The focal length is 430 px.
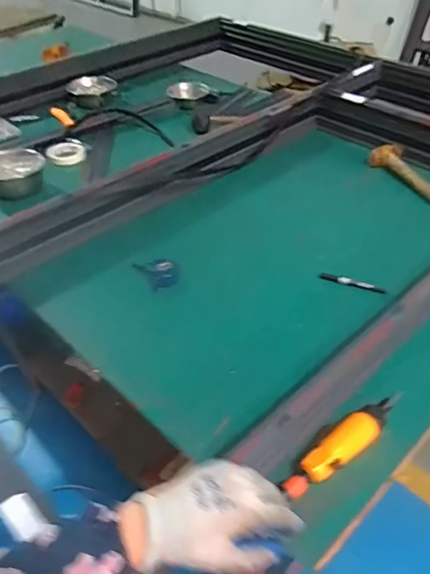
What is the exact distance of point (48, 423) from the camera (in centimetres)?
169.6

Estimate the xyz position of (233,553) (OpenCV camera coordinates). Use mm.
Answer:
(15, 220, 321)

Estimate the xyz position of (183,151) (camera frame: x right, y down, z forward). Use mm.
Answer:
(-83, -340, 1231)

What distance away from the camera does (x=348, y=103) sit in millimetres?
1475

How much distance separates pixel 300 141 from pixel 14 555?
1403 millimetres

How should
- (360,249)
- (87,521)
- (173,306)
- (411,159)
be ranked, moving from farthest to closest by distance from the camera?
(411,159) → (360,249) → (173,306) → (87,521)

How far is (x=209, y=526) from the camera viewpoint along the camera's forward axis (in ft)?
1.063

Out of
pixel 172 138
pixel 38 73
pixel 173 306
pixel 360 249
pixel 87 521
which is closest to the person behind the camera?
pixel 87 521

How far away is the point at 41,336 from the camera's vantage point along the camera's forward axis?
160.2cm

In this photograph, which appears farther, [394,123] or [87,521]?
[394,123]

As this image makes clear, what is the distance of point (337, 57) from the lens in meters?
1.875

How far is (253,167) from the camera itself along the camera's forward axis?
1.371 meters

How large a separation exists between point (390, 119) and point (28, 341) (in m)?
1.445

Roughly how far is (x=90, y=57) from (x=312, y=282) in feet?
4.910

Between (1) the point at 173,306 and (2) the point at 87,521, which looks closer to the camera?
(2) the point at 87,521

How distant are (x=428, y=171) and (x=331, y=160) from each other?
10.83 inches

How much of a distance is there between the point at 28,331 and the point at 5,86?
3.032 ft

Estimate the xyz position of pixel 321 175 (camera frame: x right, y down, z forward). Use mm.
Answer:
(311, -308, 1362)

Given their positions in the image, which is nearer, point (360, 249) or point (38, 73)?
point (360, 249)

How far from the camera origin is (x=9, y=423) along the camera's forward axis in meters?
1.675

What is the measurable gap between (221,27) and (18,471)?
2.040m

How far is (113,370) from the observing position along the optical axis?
0.856 metres

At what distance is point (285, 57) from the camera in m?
1.940
